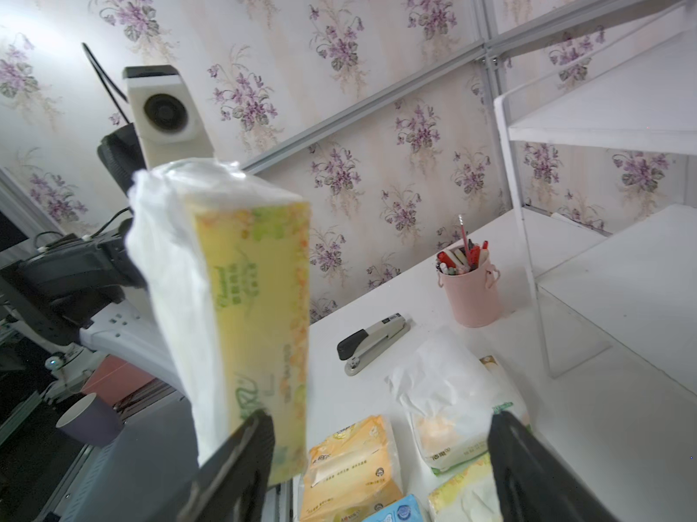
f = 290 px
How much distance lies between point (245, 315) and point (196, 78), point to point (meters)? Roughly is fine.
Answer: Looks like 0.70 meters.
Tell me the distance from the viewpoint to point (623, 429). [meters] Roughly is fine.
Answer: 0.31 meters or so.
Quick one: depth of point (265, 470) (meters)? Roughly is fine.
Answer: Estimated at 0.09 meters.
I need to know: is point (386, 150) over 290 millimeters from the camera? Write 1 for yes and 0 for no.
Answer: 1
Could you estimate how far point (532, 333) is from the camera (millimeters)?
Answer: Its depth is about 460 millimeters.
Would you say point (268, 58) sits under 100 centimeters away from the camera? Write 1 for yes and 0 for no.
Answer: 1
